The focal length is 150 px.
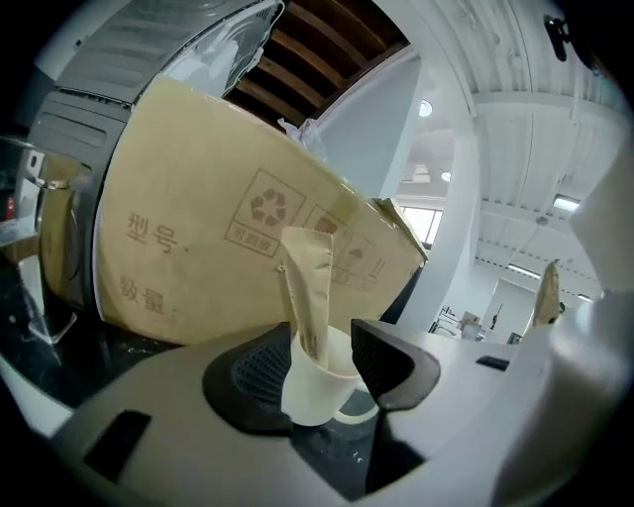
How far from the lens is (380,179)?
0.555 m

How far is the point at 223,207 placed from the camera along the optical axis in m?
0.112

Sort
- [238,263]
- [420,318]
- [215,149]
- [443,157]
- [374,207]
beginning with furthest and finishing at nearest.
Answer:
[443,157] → [420,318] → [374,207] → [238,263] → [215,149]

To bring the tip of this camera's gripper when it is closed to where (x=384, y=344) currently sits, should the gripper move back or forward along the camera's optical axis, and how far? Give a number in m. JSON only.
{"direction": "back", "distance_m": 0.048}

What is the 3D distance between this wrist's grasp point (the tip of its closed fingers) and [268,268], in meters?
0.079

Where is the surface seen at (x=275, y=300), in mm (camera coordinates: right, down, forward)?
(-50, 58, 168)

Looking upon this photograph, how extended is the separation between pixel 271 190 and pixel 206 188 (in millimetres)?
56

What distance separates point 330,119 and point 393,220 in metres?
1.722

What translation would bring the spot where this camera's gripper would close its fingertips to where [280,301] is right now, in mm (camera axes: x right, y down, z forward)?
(-53, 7, 61)

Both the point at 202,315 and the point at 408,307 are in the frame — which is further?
the point at 408,307

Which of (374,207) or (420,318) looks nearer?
(374,207)

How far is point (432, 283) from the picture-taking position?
966 millimetres

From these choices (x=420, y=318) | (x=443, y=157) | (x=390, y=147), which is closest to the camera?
(x=390, y=147)

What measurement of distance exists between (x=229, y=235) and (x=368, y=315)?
0.276m

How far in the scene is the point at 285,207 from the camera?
13.4cm

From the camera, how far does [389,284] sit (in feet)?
0.899

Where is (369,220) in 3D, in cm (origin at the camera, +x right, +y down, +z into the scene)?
(6.3, -3.9, 18.0)

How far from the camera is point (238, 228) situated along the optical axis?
0.404 ft

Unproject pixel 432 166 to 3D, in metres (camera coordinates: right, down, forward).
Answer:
(2.529, -1.879, 2.587)

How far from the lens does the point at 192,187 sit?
0.316 feet

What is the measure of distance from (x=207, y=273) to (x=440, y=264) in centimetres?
133.4

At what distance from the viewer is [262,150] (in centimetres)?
10.6

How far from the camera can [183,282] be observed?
0.385 ft

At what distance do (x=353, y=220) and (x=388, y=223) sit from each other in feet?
0.214

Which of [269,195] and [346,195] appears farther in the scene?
[346,195]

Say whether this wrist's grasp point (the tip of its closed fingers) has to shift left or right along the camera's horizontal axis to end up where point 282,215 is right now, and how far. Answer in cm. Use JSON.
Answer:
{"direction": "left", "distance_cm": 4.1}

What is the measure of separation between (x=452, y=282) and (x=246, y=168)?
4.319 ft
